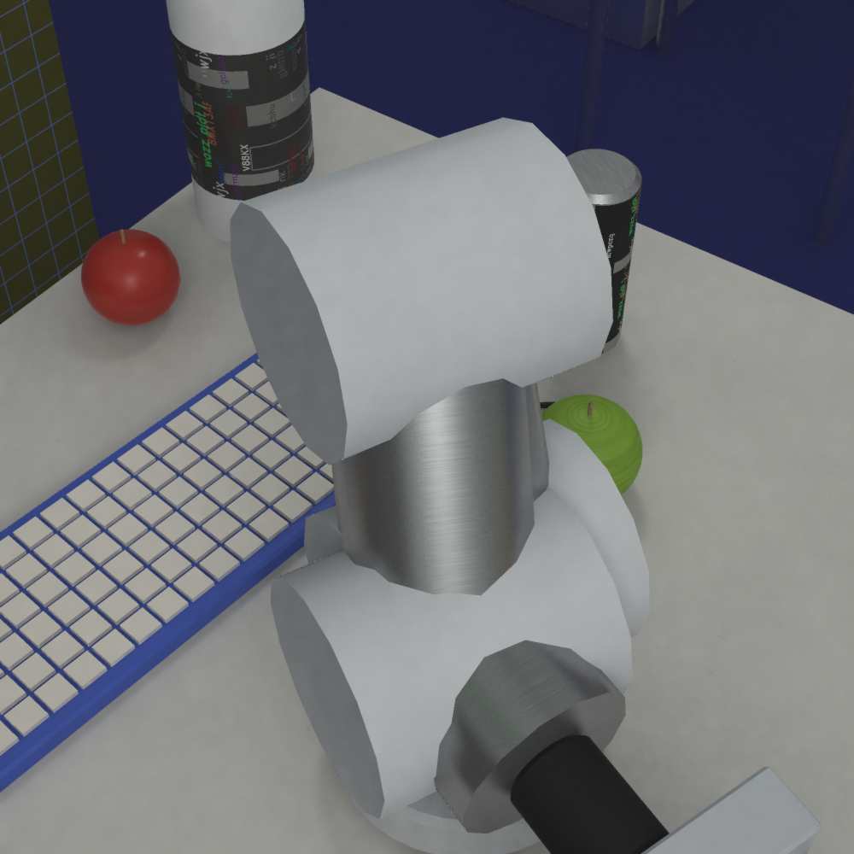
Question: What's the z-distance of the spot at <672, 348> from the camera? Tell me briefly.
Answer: In camera coordinates, the spot at <672, 348> has a depth of 37.2 in.

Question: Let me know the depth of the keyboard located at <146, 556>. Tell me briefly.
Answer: Relative to the camera, the keyboard located at <146, 556> sits at a depth of 31.6 in.

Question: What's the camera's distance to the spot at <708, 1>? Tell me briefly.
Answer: The spot at <708, 1> has a depth from the camera of 101.1 in.

